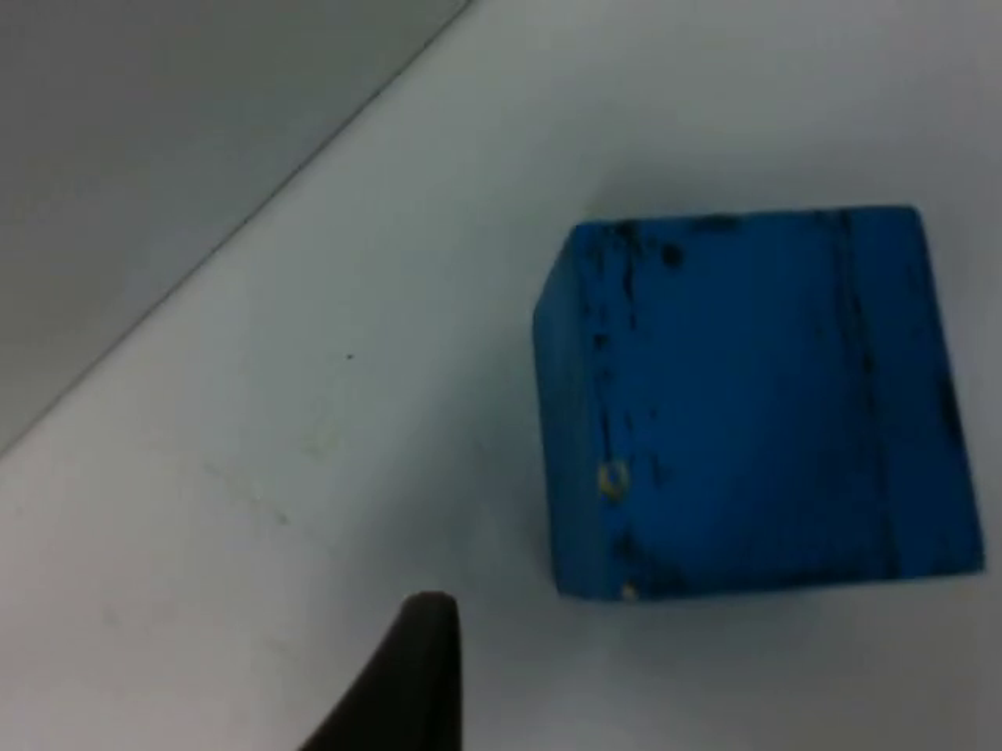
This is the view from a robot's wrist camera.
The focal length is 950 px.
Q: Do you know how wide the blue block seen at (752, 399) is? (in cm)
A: Around 6.1 centimetres
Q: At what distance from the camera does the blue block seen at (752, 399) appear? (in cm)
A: Around 11.5 centimetres
